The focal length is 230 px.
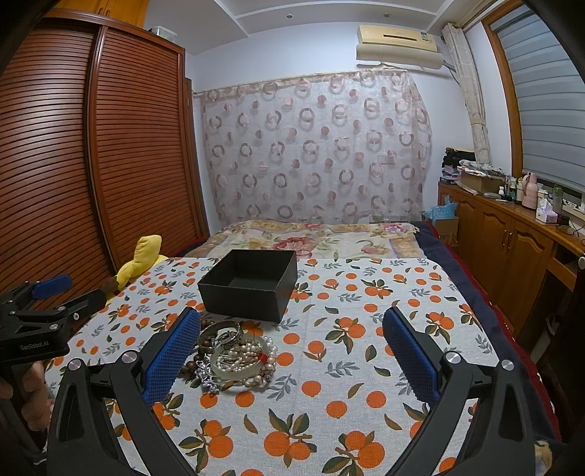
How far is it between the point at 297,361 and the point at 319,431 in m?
0.095

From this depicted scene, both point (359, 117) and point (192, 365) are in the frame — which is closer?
point (192, 365)

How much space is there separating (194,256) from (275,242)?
0.497 m

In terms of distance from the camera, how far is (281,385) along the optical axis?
8.40 inches

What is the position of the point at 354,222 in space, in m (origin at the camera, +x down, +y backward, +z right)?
(-0.246, -2.210, 0.644)

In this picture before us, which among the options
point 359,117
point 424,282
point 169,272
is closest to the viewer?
point 424,282

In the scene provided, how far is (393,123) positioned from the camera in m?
1.732

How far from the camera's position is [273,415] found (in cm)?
17.8

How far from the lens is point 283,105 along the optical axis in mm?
1877

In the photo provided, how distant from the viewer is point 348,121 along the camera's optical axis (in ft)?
6.025

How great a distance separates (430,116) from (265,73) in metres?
1.696

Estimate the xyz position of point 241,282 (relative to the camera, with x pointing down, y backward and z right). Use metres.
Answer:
(0.067, -0.417, -0.095)

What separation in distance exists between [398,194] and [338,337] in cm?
207.2

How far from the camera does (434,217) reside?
160.1 cm

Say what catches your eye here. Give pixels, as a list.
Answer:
- pearl strand (243, 361)

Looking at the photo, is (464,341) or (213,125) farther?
(213,125)

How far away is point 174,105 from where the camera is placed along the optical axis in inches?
41.78

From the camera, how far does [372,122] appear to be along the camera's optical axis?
5.866 feet
